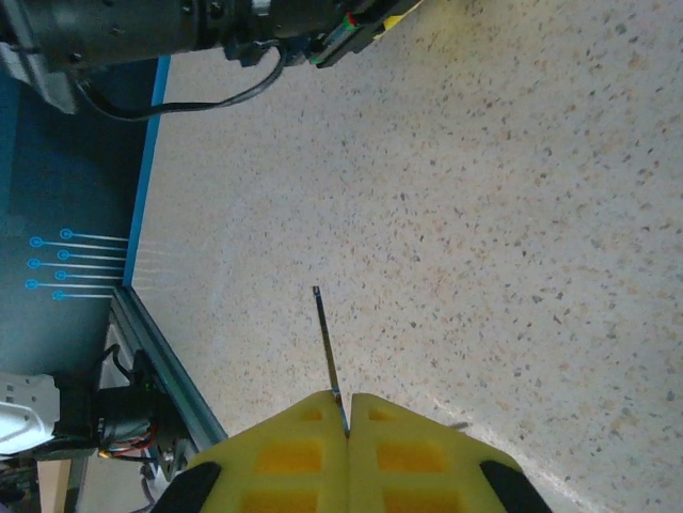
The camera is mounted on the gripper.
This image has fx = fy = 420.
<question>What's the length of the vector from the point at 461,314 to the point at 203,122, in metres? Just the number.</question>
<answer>0.411</answer>
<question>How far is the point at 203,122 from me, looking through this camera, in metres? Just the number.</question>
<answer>0.496</answer>
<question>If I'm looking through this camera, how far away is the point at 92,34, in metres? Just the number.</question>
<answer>0.116</answer>
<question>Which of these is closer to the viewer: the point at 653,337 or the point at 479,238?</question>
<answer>point at 653,337</answer>
